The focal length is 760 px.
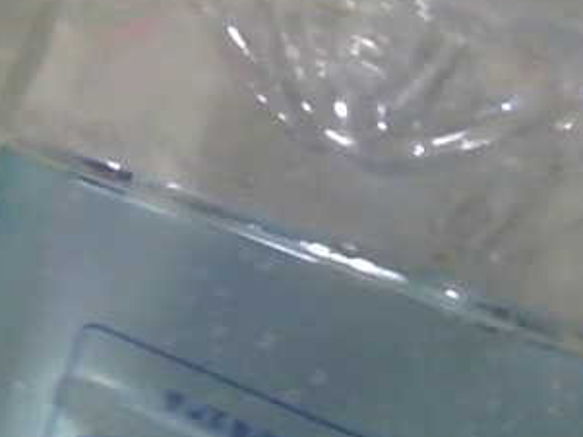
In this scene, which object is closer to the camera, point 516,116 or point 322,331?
point 322,331

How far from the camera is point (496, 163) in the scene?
10.2cm

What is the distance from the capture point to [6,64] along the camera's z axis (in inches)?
4.55

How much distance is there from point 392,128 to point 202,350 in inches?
2.06

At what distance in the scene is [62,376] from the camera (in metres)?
0.057

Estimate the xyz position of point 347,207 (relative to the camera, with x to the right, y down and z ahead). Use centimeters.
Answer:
(0.7, -0.1, 10.1)

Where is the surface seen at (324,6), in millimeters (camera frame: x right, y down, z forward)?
(4, -30, 109)

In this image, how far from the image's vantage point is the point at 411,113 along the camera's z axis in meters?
0.102

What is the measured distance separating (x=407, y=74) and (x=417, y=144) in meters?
0.011

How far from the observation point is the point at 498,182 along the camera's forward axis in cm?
10.2

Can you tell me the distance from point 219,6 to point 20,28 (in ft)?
0.109

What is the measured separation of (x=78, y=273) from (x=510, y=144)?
0.065 meters

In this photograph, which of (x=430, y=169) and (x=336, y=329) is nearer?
(x=336, y=329)

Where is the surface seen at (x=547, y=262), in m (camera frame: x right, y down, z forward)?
(0.032, 0.005, 0.103)

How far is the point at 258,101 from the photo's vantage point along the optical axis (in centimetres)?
10.2

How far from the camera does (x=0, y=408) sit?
0.059 meters

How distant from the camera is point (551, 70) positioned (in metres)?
0.104

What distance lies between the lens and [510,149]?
0.103m

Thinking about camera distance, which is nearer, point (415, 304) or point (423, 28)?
point (415, 304)

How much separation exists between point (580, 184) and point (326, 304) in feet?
0.191

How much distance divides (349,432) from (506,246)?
51 millimetres
